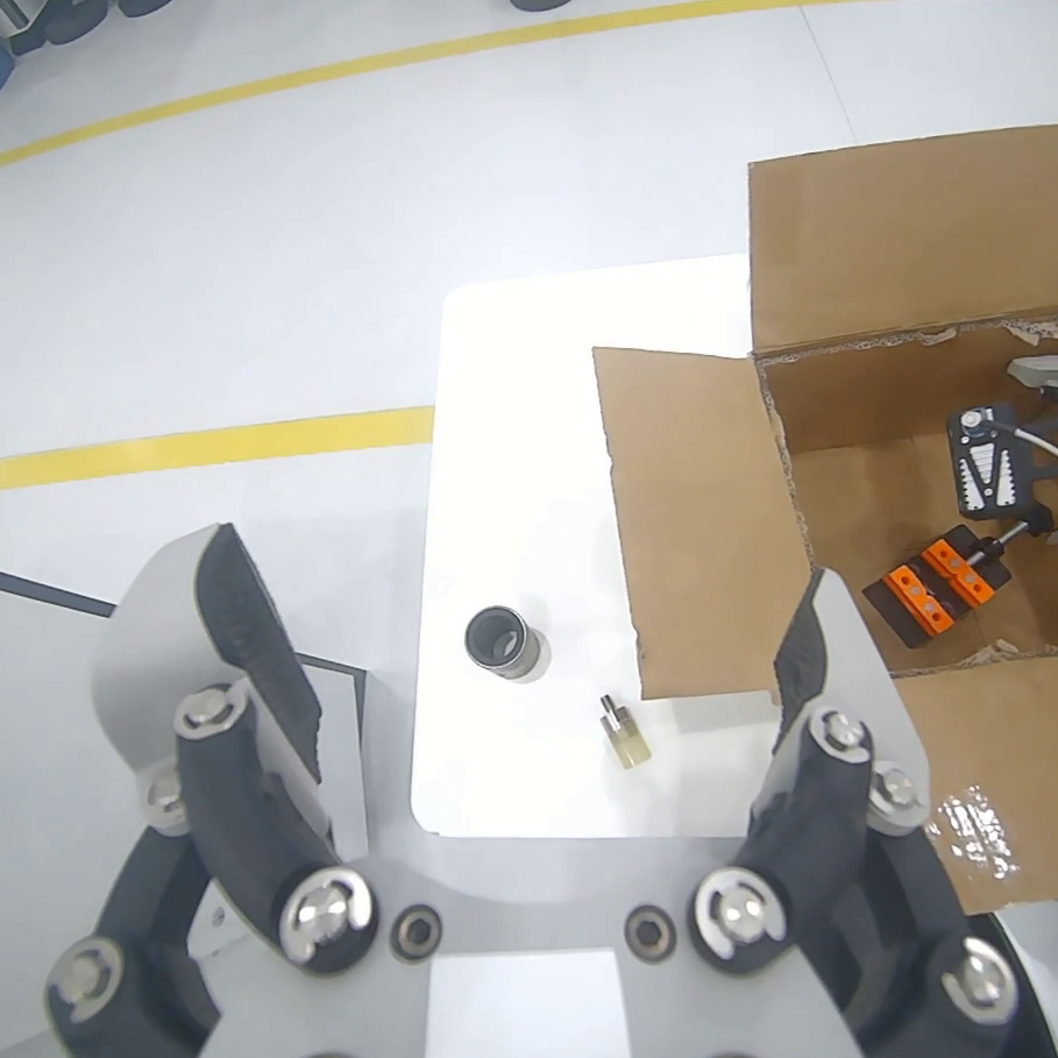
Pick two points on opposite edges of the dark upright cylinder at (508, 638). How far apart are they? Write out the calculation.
Physical size ≈ 4.7 cm
Opposite edges: (483, 666), (524, 621)
Apparent size = sqrt((524 - 483)^2 + (666 - 621)^2) = 61 px
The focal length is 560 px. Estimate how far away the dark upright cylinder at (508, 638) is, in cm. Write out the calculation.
Depth = focal length * physical size / apparent size = 560 * 4.7 / 61 = 43.1 cm
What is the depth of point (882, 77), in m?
1.54
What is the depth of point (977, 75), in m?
1.50
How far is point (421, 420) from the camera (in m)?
1.32
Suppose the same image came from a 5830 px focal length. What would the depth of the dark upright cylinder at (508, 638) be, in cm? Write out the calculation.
Depth = focal length * physical size / apparent size = 5830 * 4.7 / 61 = 449.2 cm
